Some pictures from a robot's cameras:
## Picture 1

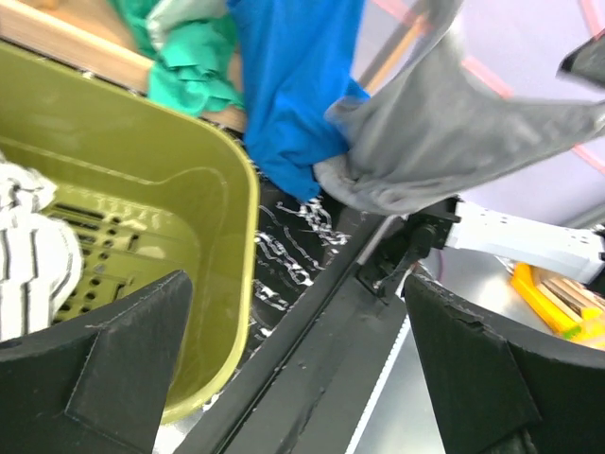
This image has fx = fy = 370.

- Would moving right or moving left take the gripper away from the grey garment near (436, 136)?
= left
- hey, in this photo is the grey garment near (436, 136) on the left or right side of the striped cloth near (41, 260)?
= right
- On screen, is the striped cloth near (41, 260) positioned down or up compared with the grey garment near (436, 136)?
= down
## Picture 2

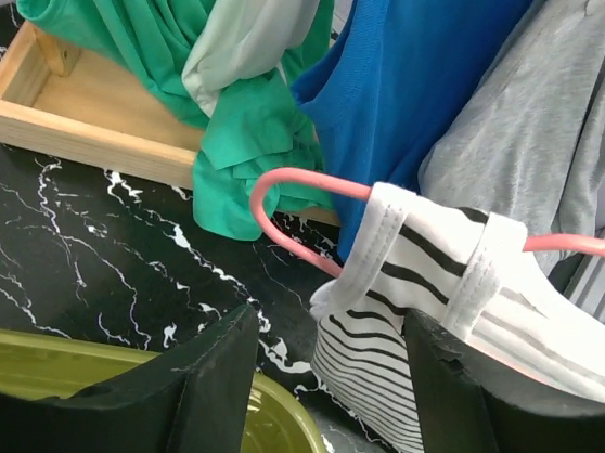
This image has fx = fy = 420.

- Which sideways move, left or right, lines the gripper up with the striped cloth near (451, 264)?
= right
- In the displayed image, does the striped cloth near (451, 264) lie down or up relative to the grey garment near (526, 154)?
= down
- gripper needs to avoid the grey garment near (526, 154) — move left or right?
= left
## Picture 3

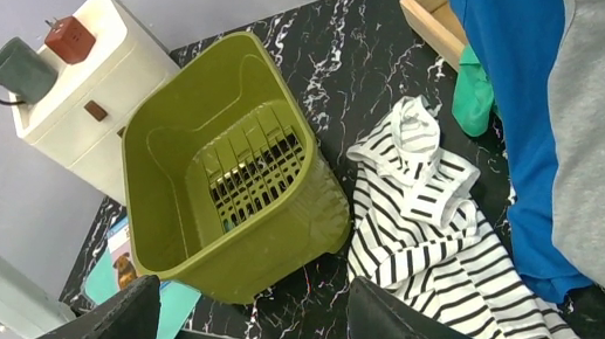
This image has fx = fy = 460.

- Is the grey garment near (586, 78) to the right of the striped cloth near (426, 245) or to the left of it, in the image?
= right
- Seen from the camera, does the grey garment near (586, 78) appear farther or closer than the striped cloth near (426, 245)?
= closer
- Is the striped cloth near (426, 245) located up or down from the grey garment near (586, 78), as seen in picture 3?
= down
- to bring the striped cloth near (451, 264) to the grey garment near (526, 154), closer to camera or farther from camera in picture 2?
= farther
